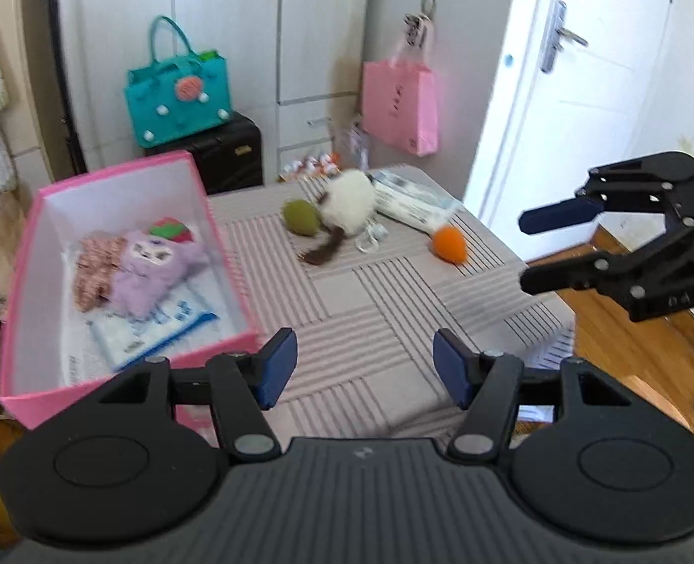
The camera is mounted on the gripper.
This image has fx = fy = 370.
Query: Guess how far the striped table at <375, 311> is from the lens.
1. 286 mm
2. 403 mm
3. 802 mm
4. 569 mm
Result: 2
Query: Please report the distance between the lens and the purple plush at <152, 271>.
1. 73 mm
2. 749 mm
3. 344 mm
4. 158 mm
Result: 3
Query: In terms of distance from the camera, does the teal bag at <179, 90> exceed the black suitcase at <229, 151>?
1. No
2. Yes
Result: 1
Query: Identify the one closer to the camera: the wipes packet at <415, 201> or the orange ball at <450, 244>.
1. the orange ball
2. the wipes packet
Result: 1
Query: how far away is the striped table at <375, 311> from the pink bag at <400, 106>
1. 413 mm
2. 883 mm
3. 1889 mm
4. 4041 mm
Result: 2
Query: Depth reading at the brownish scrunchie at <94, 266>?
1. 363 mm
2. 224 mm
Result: 1
